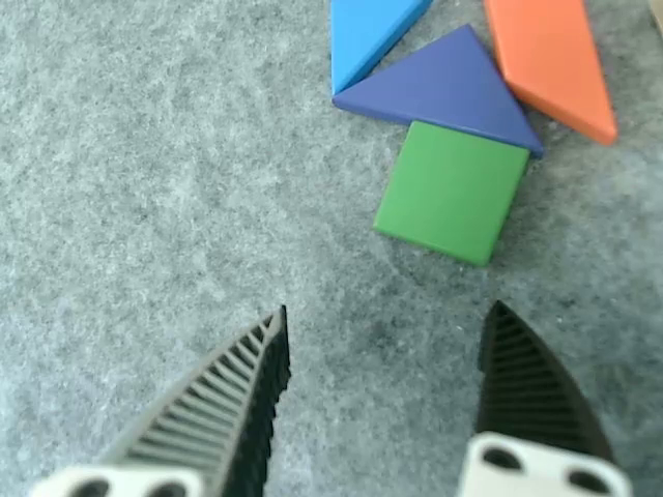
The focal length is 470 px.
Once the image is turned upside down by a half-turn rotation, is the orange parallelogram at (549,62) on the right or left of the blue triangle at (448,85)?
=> Left.
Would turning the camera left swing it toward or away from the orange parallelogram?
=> Away from.
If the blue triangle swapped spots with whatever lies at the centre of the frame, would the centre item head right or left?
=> Right.
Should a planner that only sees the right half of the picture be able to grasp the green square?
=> Yes.
